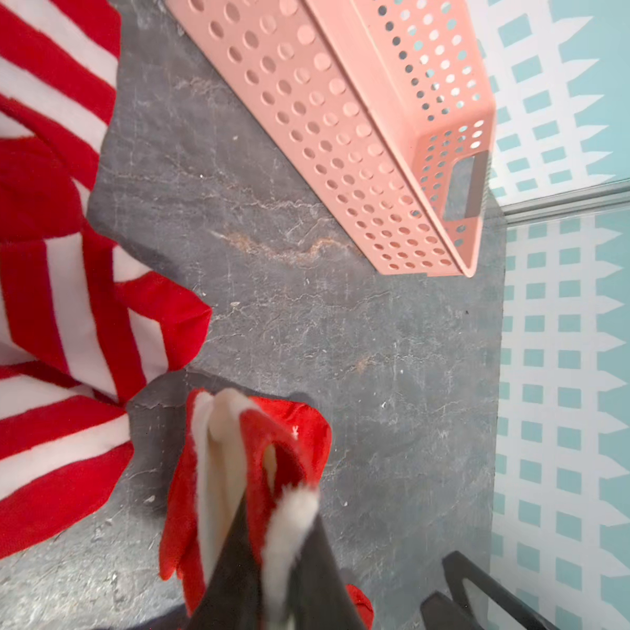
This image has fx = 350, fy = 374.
how much to move the arm left or right and up or down so it lines up with the basket at x=330, y=60
Use cm.
Answer: 3.0 centimeters right; 11.3 centimeters up
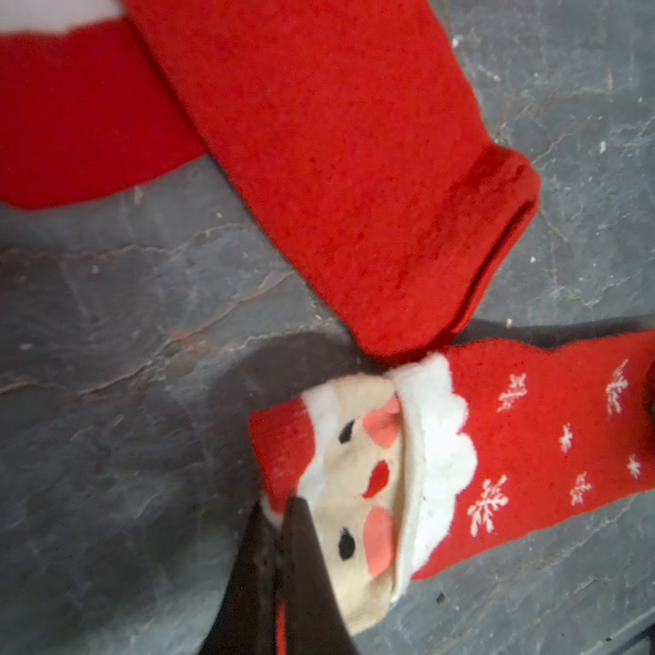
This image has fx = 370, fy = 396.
how much to move the arm left or right and up or down so it lines up with the Santa sock at x=325, y=91
Use cm.
Answer: 1.2 centimeters right; 9.4 centimeters up
